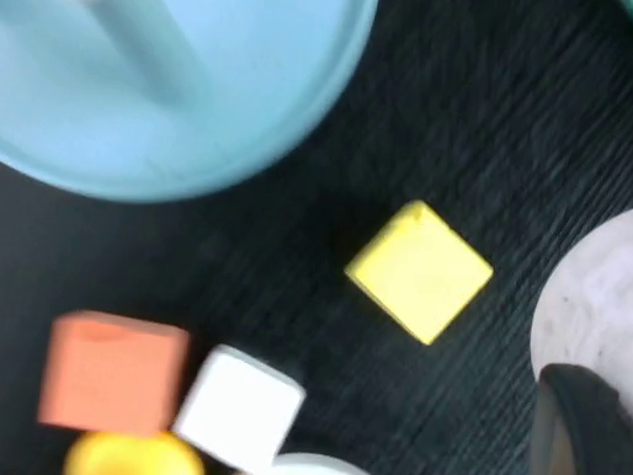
Operator: Roughly how far is point (187, 252) from point (33, 324) in the actual scene?
A: 3 inches
B: 5 inches
Robot: A: 3 inches
Operator: Give me the direct distance from point (352, 282) to point (559, 21).
A: 6 inches
B: 4 inches
Robot: A: 6 inches
Operator: Under 6.6 inches from the camera, point (33, 324)?
A: No
B: Yes
Robot: A: No
Operator: If I'm looking through this camera, how far away is point (187, 252)?
A: 4 inches
B: 5 inches
C: 12 inches
D: 8 inches
Robot: C: 12 inches
